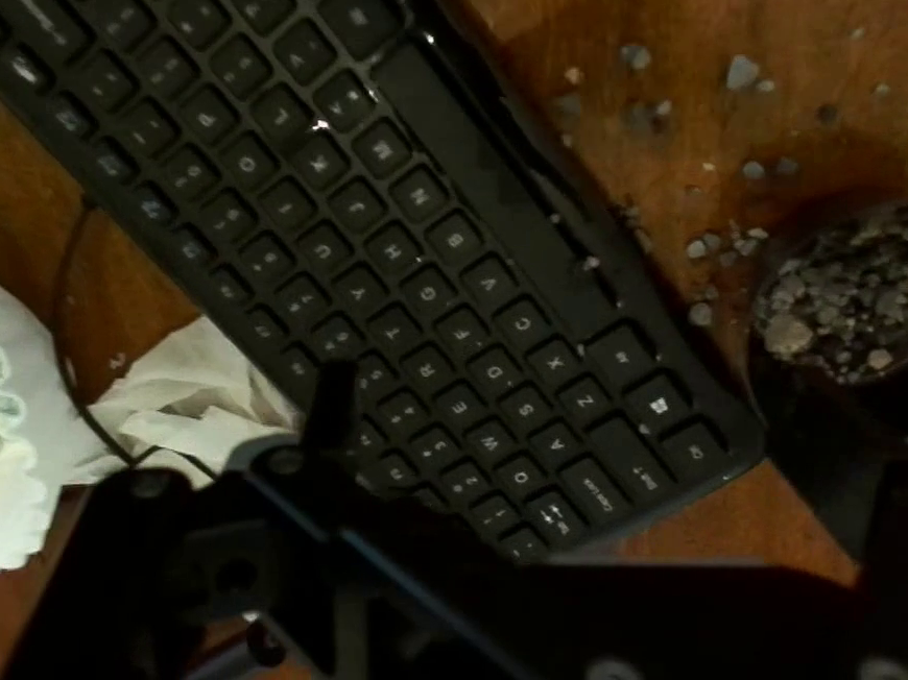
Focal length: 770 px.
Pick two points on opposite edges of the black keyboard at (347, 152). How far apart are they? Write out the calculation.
Real size ≈ 13.3 cm
Opposite edges: (192, 297), (473, 36)
Size in the image = √((473 − 192)² + (297 − 36)²) = 384 px
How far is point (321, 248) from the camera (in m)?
0.260
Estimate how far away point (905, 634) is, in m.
0.074
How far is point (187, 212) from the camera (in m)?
0.263
